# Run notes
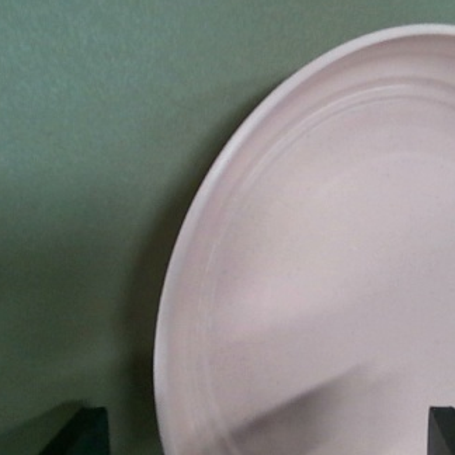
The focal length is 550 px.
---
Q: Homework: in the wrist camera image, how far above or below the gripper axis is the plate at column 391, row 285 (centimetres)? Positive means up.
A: 3.3
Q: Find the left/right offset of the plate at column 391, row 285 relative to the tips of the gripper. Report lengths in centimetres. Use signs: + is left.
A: -4.2
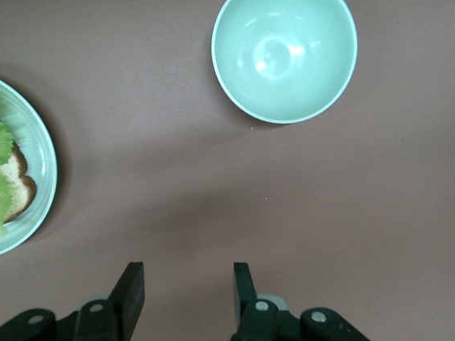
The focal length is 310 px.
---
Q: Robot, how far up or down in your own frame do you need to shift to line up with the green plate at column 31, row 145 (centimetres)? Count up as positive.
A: 6.4
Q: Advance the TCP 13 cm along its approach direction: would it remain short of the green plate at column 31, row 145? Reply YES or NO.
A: YES
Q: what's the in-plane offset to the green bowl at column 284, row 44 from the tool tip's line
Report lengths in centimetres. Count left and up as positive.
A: (-9.0, 16.8)
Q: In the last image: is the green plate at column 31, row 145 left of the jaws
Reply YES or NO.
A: YES
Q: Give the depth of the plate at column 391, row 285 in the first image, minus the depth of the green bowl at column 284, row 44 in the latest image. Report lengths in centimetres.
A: -12.6
